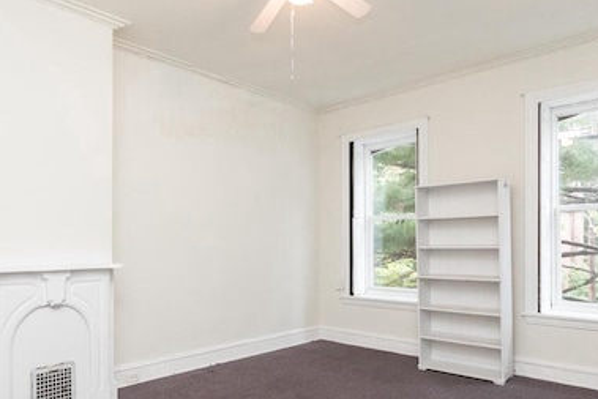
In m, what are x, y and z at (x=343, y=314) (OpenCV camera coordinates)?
(0.46, 1.27, 5.05)

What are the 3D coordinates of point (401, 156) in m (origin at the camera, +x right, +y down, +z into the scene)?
(1.02, -0.41, 5.00)

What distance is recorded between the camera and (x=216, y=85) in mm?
4299

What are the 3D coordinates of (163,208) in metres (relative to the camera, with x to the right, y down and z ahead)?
(-1.13, 0.08, 3.73)

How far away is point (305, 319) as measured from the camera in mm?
5054

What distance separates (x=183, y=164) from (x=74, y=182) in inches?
46.1

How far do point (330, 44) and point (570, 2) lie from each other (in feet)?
5.05

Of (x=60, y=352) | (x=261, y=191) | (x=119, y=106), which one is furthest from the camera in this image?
(x=261, y=191)

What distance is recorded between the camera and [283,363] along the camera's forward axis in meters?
4.09

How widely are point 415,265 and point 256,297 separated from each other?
1625 mm

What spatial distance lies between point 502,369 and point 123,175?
10.8 feet

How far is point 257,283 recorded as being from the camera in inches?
178

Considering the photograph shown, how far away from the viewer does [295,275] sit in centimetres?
499

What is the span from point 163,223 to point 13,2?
5.94 ft

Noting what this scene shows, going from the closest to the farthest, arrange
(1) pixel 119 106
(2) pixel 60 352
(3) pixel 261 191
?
1. (2) pixel 60 352
2. (1) pixel 119 106
3. (3) pixel 261 191

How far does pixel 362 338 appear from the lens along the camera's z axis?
4863 millimetres

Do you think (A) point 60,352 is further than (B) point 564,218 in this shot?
No

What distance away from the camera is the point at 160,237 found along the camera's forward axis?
368cm

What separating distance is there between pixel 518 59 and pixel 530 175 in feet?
3.15

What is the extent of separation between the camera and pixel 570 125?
408 centimetres

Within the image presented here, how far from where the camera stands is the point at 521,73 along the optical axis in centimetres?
417

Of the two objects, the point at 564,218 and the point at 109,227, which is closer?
the point at 109,227

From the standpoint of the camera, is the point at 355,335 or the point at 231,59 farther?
the point at 355,335
